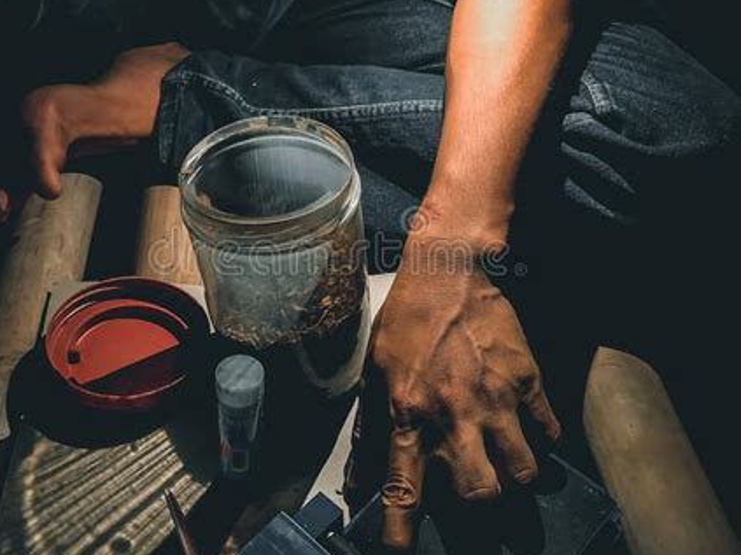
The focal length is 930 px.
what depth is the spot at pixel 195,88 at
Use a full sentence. In this image, the depth of the spot at pixel 195,88 is roughly 77.0 cm.
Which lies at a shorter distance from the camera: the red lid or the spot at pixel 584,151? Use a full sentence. Weighing the red lid against the spot at pixel 584,151 for camera distance, the nearer is the red lid.
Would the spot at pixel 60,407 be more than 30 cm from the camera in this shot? yes
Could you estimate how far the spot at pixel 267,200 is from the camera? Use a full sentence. The spot at pixel 267,200 has a depth from the camera of 57.0 cm.
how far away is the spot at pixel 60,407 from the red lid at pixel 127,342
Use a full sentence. The real-world distance between the red lid at pixel 127,342 and the spot at pixel 60,407 is approximately 5.7 cm.
